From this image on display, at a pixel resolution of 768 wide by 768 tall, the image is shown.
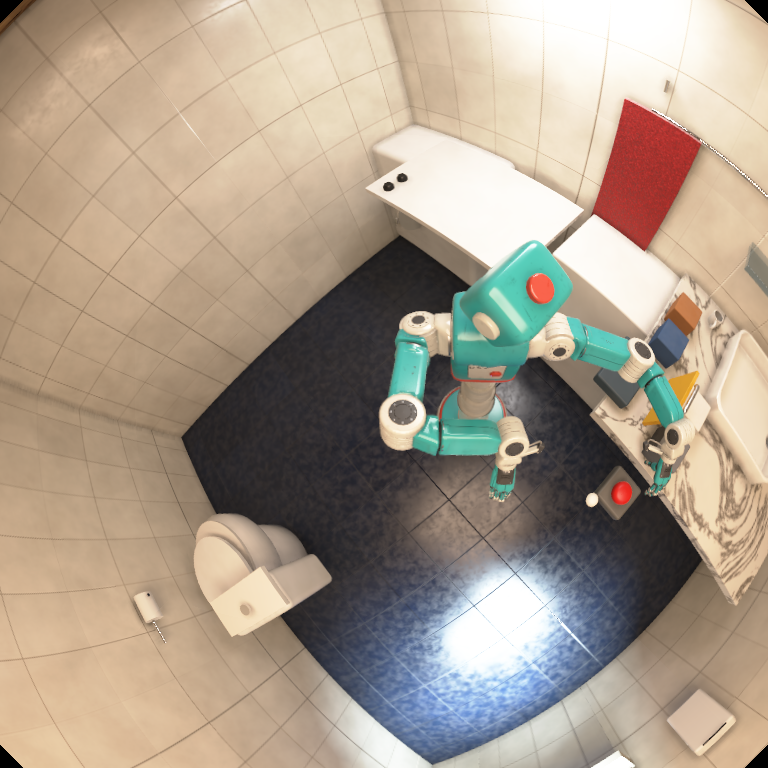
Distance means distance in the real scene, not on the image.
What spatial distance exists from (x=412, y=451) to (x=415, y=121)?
206.6 centimetres

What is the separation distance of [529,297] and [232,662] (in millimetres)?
1966

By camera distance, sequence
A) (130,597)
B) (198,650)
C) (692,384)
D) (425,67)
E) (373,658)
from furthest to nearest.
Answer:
(373,658) > (425,67) > (198,650) > (130,597) > (692,384)

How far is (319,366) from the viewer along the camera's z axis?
2133mm

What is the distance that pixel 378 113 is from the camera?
1364 millimetres

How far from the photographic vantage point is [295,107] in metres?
1.090

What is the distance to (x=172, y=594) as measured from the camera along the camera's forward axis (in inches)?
44.65

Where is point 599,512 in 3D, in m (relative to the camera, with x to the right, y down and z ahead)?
(1.245, 0.742, 1.436)

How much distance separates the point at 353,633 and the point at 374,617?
7.69 inches

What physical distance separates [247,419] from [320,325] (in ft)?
2.846

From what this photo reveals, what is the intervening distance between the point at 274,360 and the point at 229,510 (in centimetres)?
115.7

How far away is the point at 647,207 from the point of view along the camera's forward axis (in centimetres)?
79.8

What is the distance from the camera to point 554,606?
1.330 metres

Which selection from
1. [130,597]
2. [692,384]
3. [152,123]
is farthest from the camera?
[130,597]

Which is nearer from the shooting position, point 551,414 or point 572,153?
point 572,153

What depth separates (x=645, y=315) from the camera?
900mm

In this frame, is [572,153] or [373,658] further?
[373,658]

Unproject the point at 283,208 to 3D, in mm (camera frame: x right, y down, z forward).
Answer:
(-564, -985, 1534)

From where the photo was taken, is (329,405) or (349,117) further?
(329,405)

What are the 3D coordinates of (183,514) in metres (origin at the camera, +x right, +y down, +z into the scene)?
(-1.323, 0.861, 1.684)

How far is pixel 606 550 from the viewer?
4.434ft

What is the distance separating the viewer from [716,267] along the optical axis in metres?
0.678

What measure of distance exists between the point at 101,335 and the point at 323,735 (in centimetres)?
253.7
